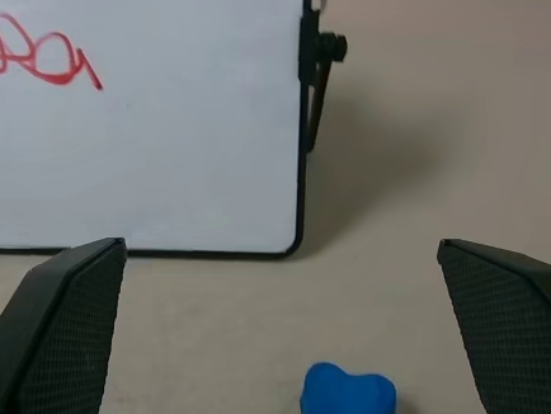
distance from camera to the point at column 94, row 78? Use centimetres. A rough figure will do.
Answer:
About 23 centimetres.
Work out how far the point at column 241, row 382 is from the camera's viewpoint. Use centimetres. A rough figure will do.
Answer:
About 22 centimetres.
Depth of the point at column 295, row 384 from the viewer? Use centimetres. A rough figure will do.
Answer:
About 22 centimetres.
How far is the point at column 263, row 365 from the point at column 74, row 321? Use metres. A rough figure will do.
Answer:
About 0.16 metres.
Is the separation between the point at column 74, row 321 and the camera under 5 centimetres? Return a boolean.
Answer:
False
